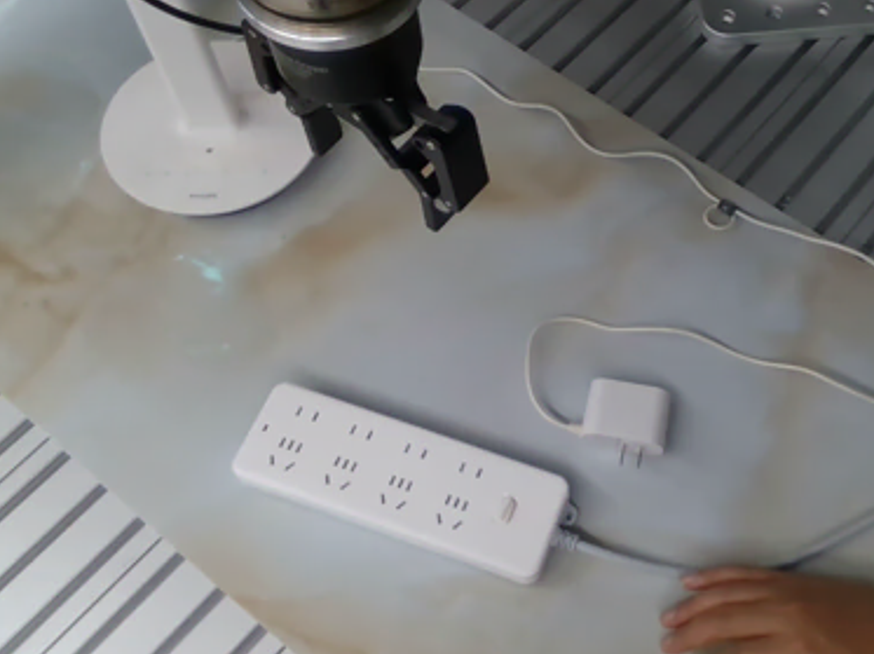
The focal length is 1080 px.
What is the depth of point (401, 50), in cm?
52.4
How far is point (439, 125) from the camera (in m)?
0.539
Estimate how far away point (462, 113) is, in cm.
54.7
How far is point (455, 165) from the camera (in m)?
0.558
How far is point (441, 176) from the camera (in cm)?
56.3
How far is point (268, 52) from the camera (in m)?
0.591
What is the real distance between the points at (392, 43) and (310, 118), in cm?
13.5
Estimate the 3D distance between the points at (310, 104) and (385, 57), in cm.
9.2
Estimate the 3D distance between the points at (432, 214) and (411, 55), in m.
0.108
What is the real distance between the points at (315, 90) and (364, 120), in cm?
3.9
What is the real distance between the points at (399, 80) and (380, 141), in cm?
4.4
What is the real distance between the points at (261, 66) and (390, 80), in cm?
11.8
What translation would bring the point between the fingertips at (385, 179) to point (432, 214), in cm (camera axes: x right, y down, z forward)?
3.3, 2.3, -3.5
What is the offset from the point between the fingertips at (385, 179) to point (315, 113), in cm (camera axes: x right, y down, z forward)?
-3.8, -3.7, -1.7
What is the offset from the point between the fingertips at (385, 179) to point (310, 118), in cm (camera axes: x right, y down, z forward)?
-4.0, -3.4, -1.9
